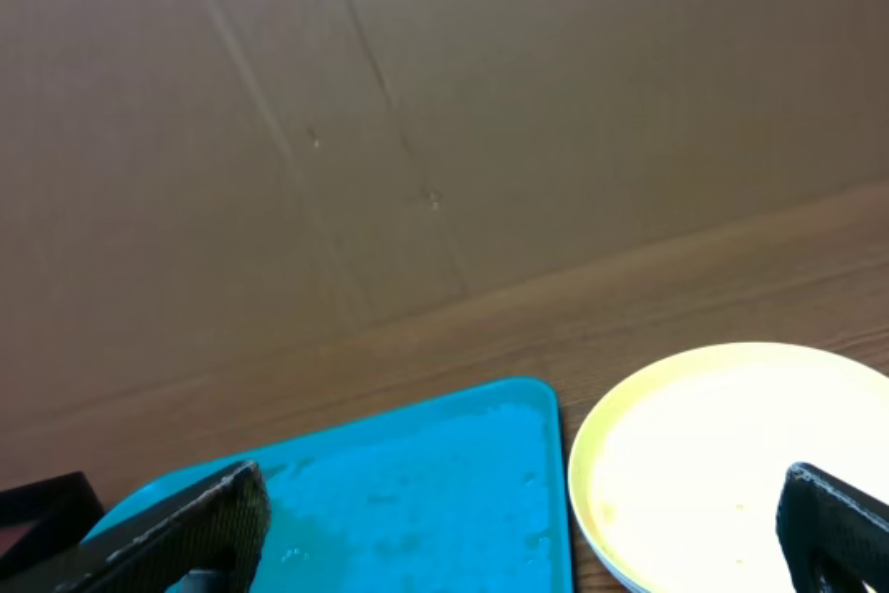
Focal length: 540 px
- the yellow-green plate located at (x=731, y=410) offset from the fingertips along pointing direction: 19.9 cm
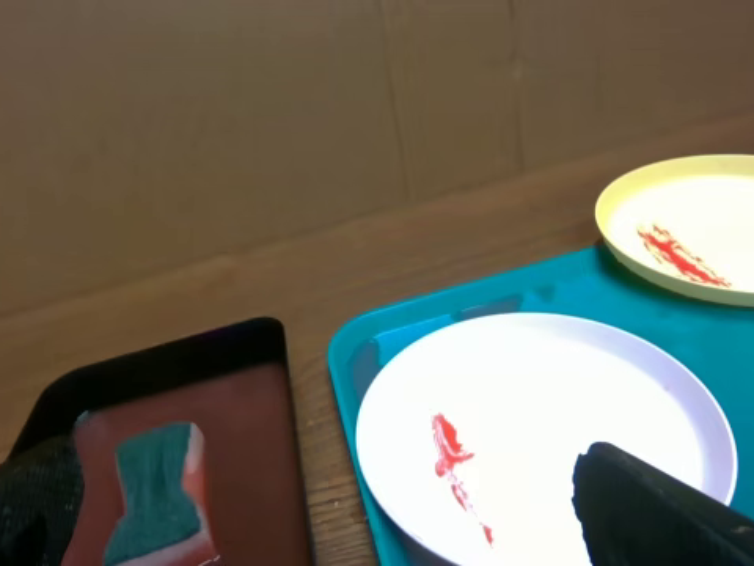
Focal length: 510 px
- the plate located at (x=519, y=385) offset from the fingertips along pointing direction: 19.2 cm
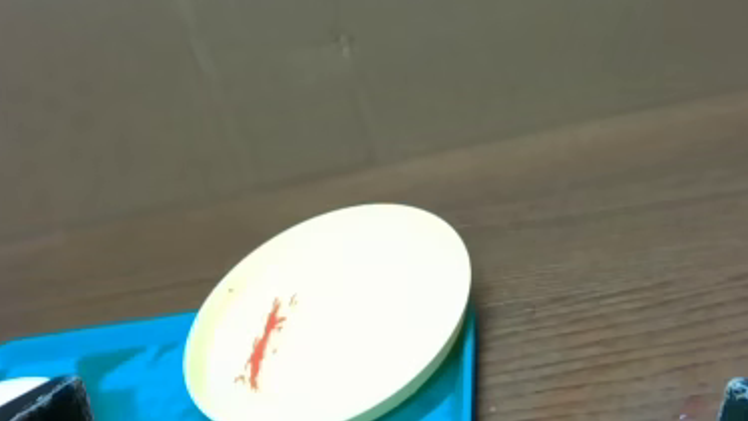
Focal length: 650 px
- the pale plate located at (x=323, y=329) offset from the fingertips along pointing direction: 26.6 cm
